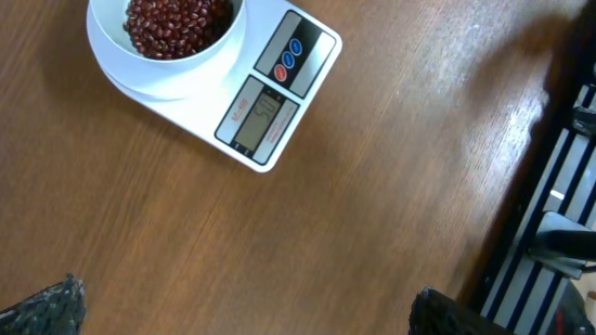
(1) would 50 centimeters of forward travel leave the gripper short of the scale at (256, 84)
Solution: No
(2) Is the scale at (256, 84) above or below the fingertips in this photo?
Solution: Above
